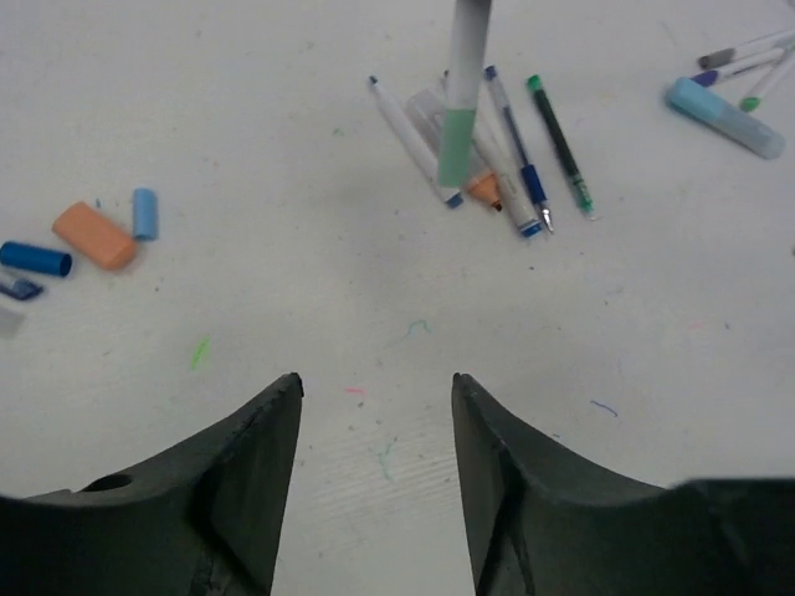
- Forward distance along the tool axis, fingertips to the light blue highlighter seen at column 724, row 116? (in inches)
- 12.0 in
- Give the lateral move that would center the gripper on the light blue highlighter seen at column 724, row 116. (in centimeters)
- Right by 28.1 cm
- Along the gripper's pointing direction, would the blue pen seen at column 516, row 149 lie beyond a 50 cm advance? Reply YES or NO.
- NO
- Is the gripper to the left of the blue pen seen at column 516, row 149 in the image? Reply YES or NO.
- YES
